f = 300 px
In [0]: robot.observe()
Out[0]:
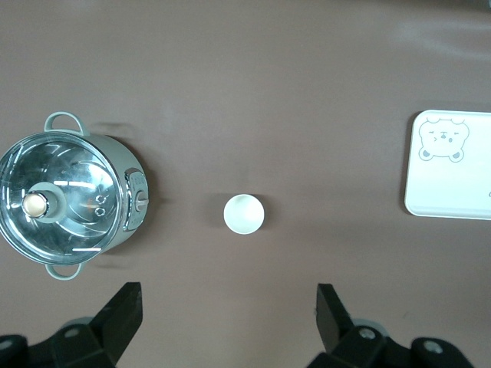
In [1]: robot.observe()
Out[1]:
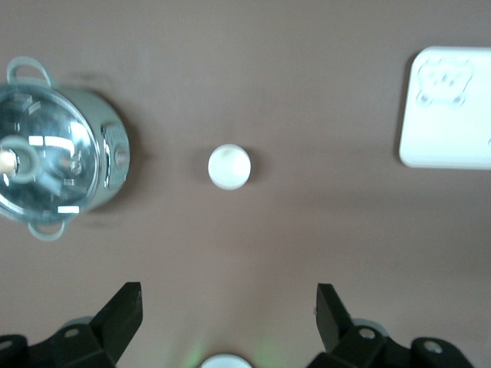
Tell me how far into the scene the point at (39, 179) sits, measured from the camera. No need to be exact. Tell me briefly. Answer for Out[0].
About 565mm from the camera.
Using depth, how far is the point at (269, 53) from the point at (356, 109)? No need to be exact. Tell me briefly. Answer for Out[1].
Around 203mm, point to point.
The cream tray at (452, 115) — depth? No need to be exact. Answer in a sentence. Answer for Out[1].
The depth is 581mm.
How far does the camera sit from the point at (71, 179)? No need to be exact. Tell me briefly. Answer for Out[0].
Looks like 597mm.
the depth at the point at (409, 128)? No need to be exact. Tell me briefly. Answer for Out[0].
Around 618mm.
